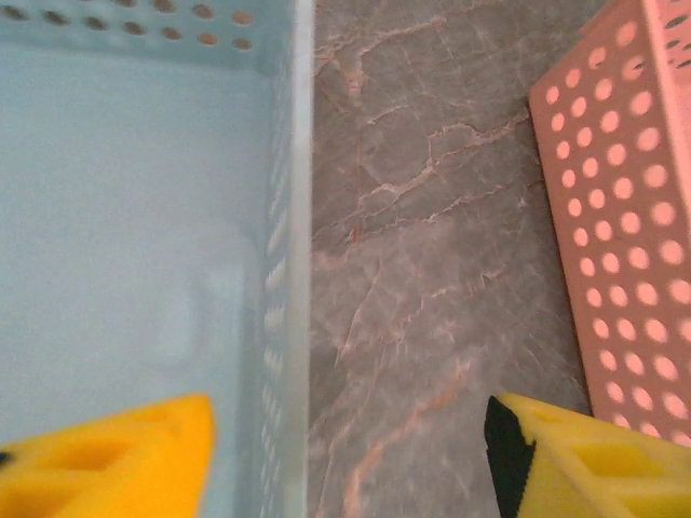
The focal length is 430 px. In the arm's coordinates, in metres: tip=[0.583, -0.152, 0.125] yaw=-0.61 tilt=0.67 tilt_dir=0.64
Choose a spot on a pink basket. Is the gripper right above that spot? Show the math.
Pink basket: at (610, 108)
Where the gripper would land: (293, 377)
Offset right in the picture ≈ 0.127 m
Offset up in the picture ≈ 0.112 m
Picture right, in the arm's axes = (cos(yaw), sin(yaw)) = (cos(-0.61), sin(-0.61)) = (0.820, -0.573)
Picture up, in the arm's axes = (-sin(yaw), cos(yaw)) = (0.573, 0.820)
Move = offset right × picture right + offset up × picture up = 0.127 × (0.820, -0.573) + 0.112 × (0.573, 0.820) = (0.168, 0.019) m
Goal = tip + move = (0.583, -0.152) + (0.168, 0.019) = (0.751, -0.133) m
Distance to move = √(0.168² + 0.019²) = 0.169 m
Lined up (within 0.02 m)? 0.169 ≥ 0.02, so no
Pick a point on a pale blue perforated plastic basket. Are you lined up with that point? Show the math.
Pale blue perforated plastic basket: at (157, 116)
Where the gripper would land: (293, 377)
Offset right in the picture ≈ -0.064 m
Offset up in the picture ≈ 0.118 m
Picture right, in the arm's axes = (cos(yaw), sin(yaw)) = (cos(-0.61), sin(-0.61)) = (0.820, -0.573)
Picture up, in the arm's axes = (-sin(yaw), cos(yaw)) = (0.573, 0.820)
Move = offset right × picture right + offset up × picture up = -0.064 × (0.820, -0.573) + 0.118 × (0.573, 0.820) = (0.015, 0.133) m
Goal = tip + move = (0.583, -0.152) + (0.015, 0.133) = (0.598, -0.019) m
Distance to move = √(0.015² + 0.133²) = 0.134 m
Lined up (within 0.02 m)? 0.134 ≥ 0.02, so no
